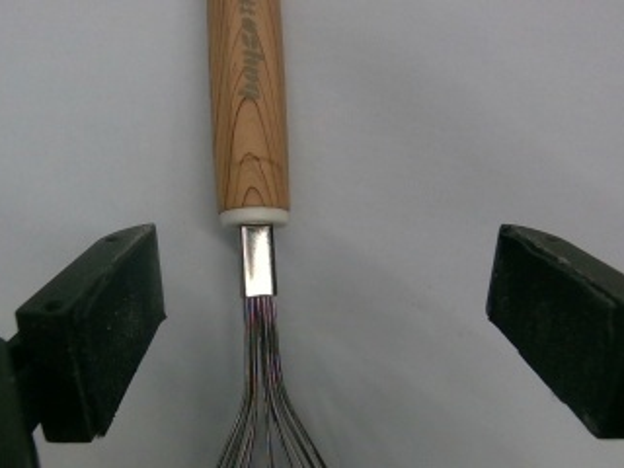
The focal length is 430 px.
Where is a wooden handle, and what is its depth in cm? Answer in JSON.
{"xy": [242, 20], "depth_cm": 12.2}
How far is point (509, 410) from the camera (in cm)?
14.6
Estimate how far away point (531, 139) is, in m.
0.16
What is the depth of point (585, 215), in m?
0.16
